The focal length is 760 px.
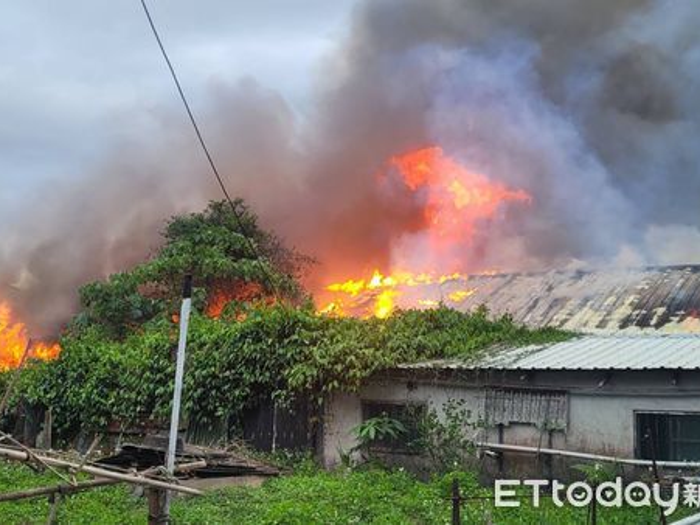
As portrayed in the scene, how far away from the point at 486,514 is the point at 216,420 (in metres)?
8.55

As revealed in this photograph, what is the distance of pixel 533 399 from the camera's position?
1331 centimetres

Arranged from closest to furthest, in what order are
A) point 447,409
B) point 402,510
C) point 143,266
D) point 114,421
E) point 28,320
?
point 402,510
point 447,409
point 114,421
point 143,266
point 28,320

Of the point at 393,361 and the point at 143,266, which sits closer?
the point at 393,361

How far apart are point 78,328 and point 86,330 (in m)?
0.76

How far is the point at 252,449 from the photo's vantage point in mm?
15466

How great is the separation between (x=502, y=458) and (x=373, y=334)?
3309 mm

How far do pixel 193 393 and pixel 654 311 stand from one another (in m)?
10.3

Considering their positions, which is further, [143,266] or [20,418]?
[143,266]

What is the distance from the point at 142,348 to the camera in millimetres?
17127

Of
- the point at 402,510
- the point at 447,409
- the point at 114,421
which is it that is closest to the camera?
the point at 402,510

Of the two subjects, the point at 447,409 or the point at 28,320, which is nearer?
the point at 447,409

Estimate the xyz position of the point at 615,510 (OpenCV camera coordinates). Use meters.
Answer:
(3.56, 3.32, 10.39)

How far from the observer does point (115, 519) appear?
10243 millimetres

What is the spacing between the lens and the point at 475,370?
13597mm

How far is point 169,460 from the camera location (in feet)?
19.9

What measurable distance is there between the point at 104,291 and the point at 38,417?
5.85 m

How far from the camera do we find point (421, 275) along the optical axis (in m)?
24.5

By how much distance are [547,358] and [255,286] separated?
41.9 feet

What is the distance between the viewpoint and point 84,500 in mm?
11643

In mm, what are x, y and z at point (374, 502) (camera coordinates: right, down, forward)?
(351, 3412, 10844)

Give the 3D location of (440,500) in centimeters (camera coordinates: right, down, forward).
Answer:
(129, 341, 1097)

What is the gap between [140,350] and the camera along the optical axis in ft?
56.4
